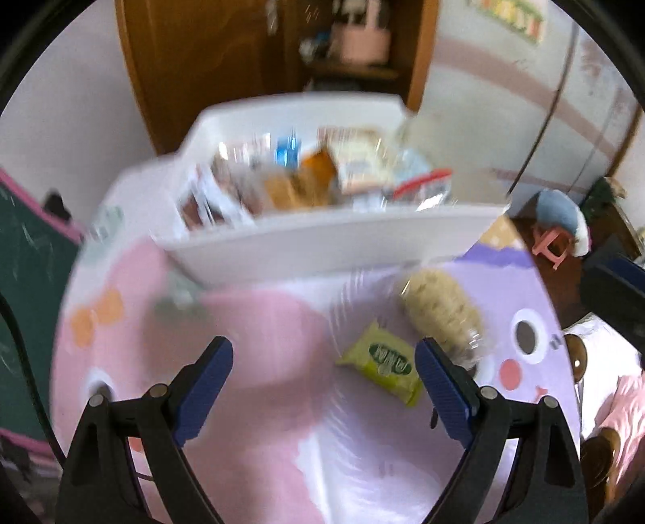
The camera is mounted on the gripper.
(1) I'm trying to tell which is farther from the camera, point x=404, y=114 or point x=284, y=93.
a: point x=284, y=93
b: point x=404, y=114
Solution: a
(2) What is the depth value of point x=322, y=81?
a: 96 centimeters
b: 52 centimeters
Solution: a
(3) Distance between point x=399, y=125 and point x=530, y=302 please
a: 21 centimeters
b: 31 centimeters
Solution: b
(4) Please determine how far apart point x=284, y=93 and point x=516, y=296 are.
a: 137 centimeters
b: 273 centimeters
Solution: a
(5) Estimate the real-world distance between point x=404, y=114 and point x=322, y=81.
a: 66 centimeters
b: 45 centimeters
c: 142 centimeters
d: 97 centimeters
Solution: d
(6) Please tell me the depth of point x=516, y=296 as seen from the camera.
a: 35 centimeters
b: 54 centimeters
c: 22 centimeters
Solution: c
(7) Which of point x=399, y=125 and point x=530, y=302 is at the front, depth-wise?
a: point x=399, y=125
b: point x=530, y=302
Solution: b
